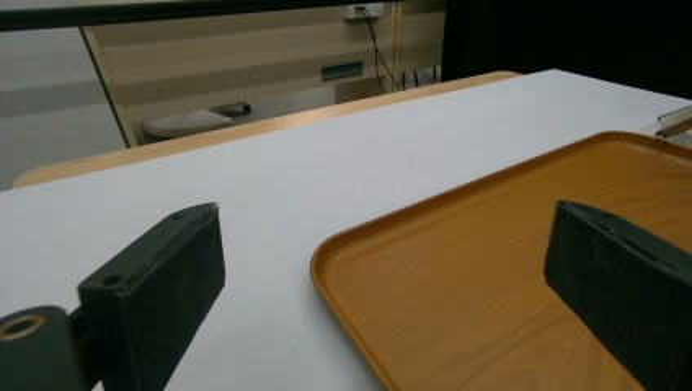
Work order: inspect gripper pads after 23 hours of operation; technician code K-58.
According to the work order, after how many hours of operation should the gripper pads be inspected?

23 hours.

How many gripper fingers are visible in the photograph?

Two.

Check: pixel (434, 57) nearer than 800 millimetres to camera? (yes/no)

no

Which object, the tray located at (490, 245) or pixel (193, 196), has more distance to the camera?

pixel (193, 196)

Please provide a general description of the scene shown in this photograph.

The photograph shows a table with a white surface and a light wooden edge, on which a brown wood-grain item with a raised rim is resting. Two dark gripper fingers extend into view from the left and right. Behind the table are a beige panel, some cables and a dark area at the upper right.

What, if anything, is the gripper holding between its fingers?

Nothing; it is empty.

